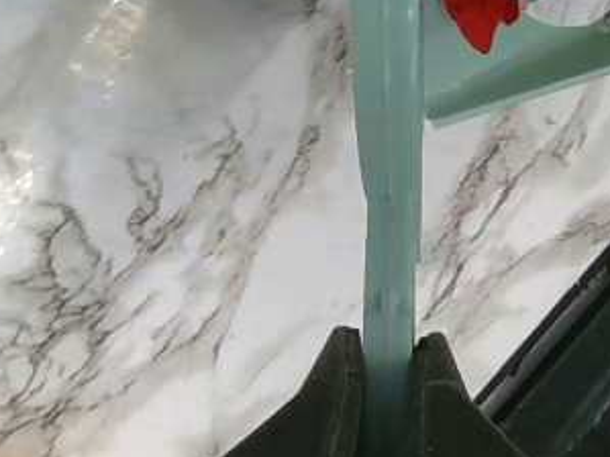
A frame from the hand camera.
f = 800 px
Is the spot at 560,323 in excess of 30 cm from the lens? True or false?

true

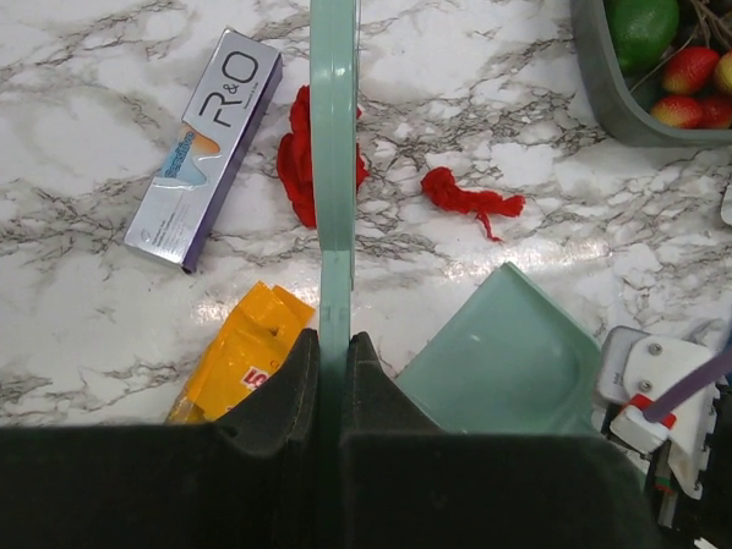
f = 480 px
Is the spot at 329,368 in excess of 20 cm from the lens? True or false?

false

